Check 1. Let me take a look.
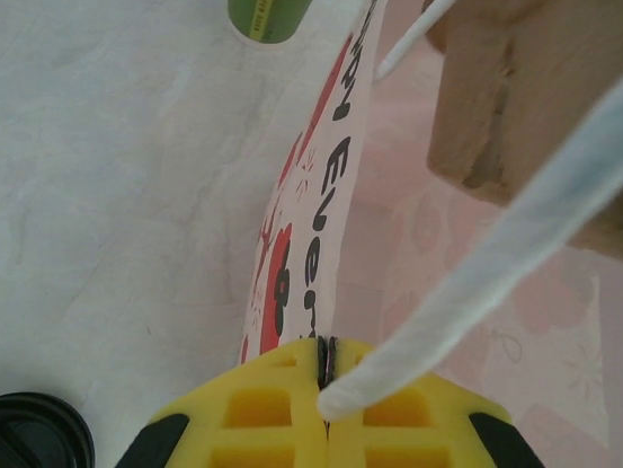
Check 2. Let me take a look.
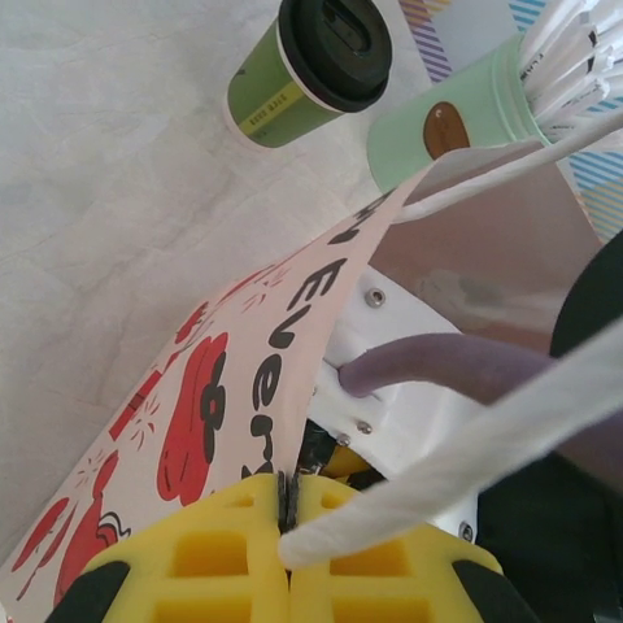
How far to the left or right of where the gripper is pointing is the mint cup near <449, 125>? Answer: Right 0.137 meters
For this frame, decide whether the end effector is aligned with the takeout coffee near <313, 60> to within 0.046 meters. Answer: No
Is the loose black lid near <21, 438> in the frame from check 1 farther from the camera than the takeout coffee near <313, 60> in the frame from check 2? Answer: No
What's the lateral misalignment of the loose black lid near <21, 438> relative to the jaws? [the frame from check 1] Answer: Left 0.177 meters
